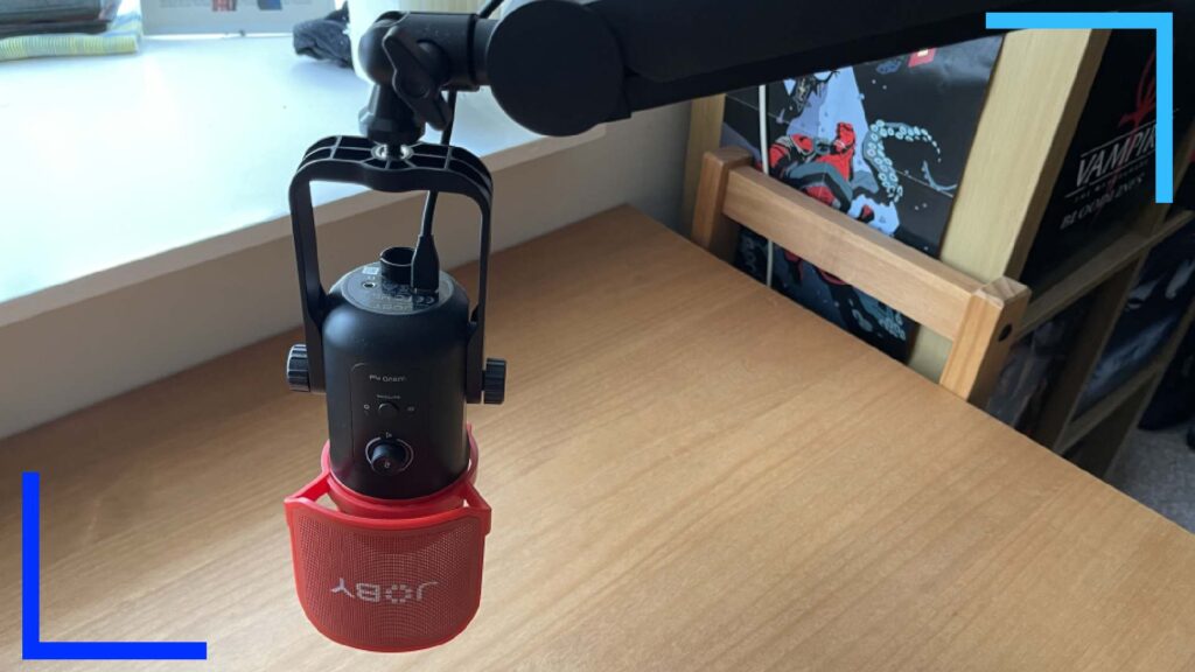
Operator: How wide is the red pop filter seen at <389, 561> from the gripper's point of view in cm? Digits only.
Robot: 9.0
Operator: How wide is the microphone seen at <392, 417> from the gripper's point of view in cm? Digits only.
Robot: 9.9
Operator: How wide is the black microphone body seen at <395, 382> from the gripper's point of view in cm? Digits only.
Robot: 6.3
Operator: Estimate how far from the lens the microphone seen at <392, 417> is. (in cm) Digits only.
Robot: 65.9
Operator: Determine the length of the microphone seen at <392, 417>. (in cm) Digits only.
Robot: 23.8
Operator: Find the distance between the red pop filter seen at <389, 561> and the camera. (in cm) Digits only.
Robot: 67.6
